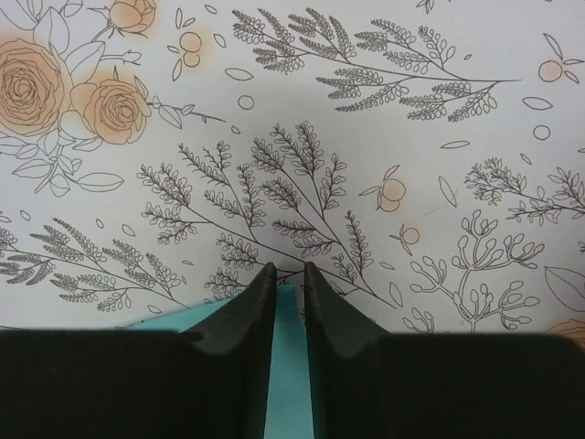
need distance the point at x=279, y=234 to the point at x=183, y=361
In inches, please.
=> Approximately 4.5 in.
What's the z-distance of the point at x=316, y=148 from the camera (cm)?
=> Approximately 14.5 cm.
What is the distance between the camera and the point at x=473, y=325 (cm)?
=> Approximately 15.1 cm.
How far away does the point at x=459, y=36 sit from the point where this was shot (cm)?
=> Approximately 13.5 cm.
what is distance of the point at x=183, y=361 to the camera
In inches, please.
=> Approximately 1.5 in.
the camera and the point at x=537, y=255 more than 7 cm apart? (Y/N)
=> Y.
